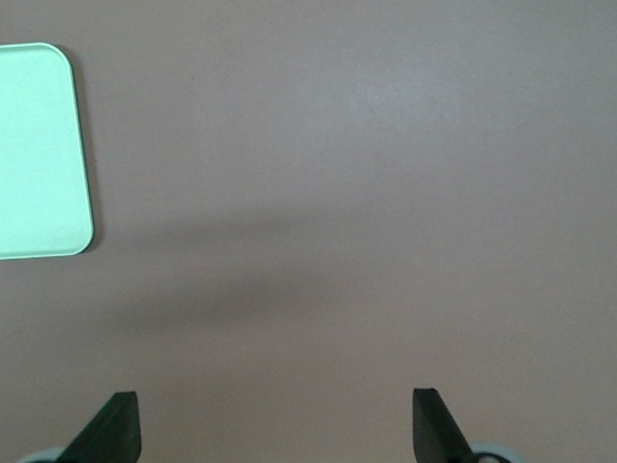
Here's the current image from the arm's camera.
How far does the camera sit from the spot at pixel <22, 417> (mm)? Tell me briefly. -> Estimated at 651 millimetres.
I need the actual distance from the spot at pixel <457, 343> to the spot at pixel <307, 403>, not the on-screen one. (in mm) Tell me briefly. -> approx 220 millimetres
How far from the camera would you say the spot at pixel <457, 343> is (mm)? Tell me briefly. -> I'd say 624 millimetres.
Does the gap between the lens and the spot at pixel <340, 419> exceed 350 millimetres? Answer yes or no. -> Yes
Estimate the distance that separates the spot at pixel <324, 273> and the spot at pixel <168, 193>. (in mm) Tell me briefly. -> Straight line: 226 millimetres.
